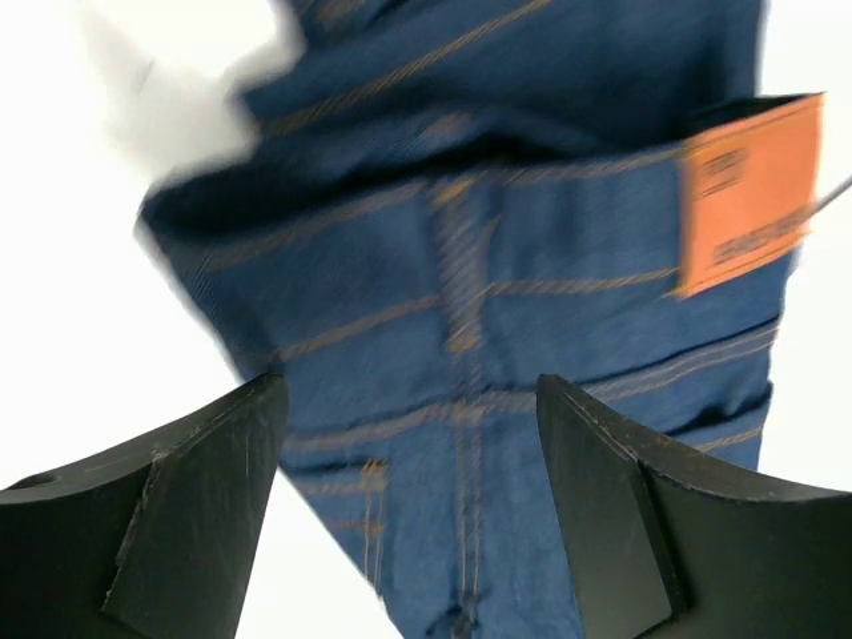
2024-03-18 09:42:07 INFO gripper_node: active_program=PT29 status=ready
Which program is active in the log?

PT29

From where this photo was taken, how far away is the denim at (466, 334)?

Approx. 18.2 centimetres

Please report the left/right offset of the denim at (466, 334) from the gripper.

Right by 1.9 centimetres

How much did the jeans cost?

The photo doesn't show what the jeans cost.

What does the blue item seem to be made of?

Denim fabric

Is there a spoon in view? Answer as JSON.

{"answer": false}

